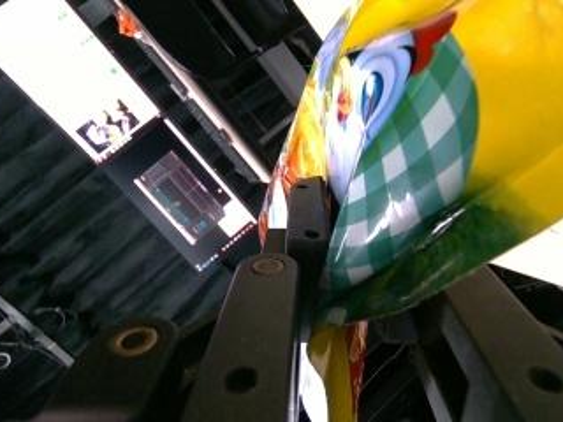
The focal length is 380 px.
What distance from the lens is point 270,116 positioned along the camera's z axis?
6.837ft

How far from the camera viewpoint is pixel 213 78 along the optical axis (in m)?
1.261

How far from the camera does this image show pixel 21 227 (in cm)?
214.4

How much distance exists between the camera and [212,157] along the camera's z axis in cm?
183.9

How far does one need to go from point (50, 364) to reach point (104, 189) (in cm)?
95.5

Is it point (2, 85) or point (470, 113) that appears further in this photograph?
point (2, 85)

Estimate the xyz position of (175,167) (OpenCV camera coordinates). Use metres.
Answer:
(-0.480, -0.197, 1.800)

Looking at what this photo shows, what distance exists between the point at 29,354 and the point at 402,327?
2.476 meters

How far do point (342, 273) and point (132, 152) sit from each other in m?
1.848

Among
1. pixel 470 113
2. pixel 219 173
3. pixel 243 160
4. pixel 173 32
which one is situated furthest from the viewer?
pixel 219 173

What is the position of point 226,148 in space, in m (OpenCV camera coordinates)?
(-0.240, -0.276, 1.721)

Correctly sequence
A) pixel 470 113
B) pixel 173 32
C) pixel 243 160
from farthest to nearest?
1. pixel 243 160
2. pixel 173 32
3. pixel 470 113

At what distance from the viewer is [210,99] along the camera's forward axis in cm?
128.1

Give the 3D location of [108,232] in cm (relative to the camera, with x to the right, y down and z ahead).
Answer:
(-95.8, 12.3, 222.7)

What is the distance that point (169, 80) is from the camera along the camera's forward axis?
174.8 cm

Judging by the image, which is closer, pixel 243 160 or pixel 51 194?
pixel 243 160

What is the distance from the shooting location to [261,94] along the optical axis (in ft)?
6.786

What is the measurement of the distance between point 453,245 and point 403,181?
0.043 ft

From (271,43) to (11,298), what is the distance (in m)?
1.912

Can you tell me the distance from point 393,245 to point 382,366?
1.725 metres

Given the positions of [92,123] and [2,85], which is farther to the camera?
[2,85]

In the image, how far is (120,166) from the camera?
5.815 ft

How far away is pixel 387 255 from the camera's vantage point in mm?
68
